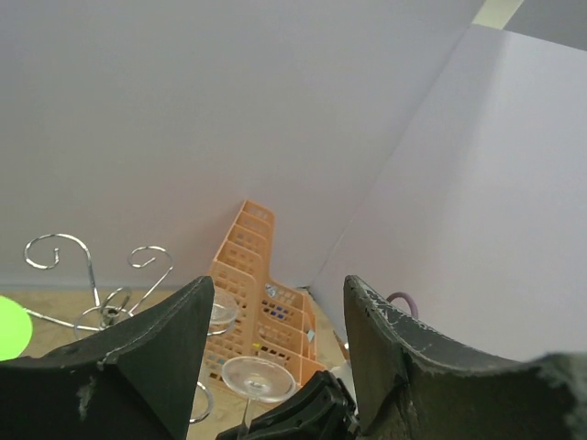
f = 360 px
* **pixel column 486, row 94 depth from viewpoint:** 88 centimeters
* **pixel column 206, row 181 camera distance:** 81 centimeters
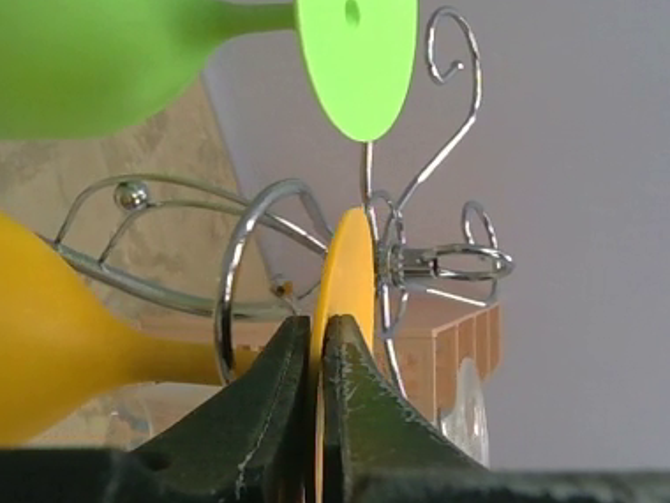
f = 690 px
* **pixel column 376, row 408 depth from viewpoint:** 9 centimeters
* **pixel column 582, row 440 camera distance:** 91 centimeters
